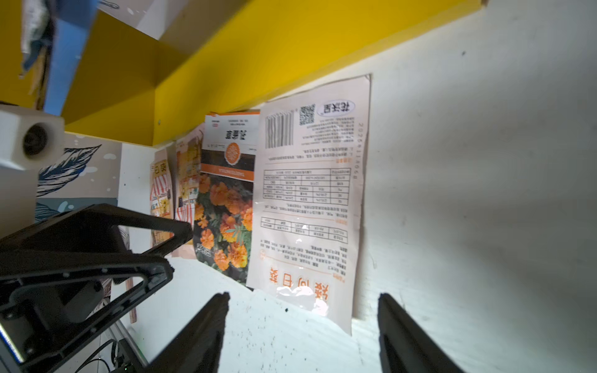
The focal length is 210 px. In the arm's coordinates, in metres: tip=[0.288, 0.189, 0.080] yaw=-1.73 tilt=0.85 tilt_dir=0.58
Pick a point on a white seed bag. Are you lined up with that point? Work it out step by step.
White seed bag: pixel (313, 125)
Going straight down, the gripper lands at: (358, 272)
Offset right in the picture: about -0.033 m
Offset up in the picture: about 0.106 m
Picture right, in the arm's axes = (cos(yaw), sin(yaw)) = (cos(-1.73), sin(-1.73)) = (-0.159, -0.987)
Picture up, in the arm's axes = (-sin(yaw), cos(yaw)) = (0.987, -0.159)
Move = offset right * picture right + offset up * picture up = -0.033 * (-0.159, -0.987) + 0.106 * (0.987, -0.159) = (0.110, 0.016) m
Goal = tip + move = (0.288, 0.189) + (0.110, 0.016) = (0.398, 0.205) m
Length of the move = sqrt(0.110^2 + 0.016^2) = 0.111 m
Lined up (within 0.02 m)? 0.111 >= 0.02, so no
